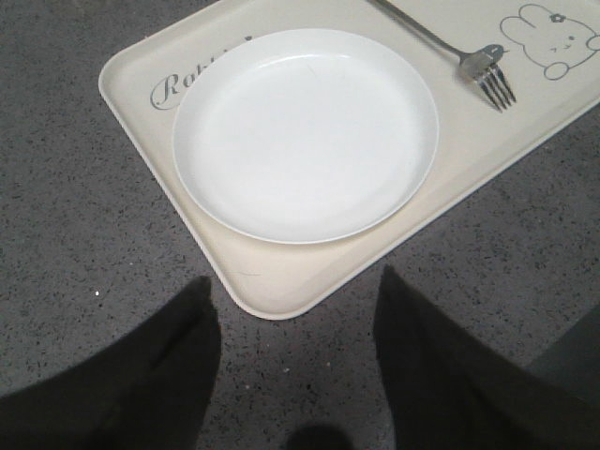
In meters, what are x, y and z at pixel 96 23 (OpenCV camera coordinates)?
(-0.188, -0.165, 0.425)

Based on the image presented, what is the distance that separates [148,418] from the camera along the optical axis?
0.247ft

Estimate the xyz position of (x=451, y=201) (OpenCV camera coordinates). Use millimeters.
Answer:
(99, -2, 302)

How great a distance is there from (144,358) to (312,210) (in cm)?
23.3

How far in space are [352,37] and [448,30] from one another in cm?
8.3

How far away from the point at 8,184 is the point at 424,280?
0.996 ft

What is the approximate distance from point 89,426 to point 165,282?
242 millimetres

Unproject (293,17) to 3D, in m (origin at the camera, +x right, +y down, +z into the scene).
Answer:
(-0.006, -0.163, 0.404)

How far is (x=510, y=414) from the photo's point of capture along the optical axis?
6.4 cm

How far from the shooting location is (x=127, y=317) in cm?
28.5

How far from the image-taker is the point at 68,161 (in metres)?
0.348

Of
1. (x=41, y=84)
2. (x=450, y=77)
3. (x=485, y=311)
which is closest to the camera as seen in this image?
(x=485, y=311)

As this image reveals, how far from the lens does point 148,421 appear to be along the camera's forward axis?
0.247 ft

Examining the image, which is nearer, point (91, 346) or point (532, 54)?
point (91, 346)

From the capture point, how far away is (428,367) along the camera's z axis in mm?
88

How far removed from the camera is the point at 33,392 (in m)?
0.068

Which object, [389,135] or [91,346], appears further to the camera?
[389,135]

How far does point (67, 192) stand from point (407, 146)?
0.245 meters

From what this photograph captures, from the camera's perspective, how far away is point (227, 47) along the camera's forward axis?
1.288 feet

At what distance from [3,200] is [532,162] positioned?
1.227 feet

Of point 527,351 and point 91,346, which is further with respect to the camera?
point 91,346

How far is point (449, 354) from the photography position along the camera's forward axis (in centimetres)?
8.1

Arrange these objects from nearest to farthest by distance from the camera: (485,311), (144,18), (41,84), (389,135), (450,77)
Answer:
(485,311) → (389,135) → (450,77) → (41,84) → (144,18)
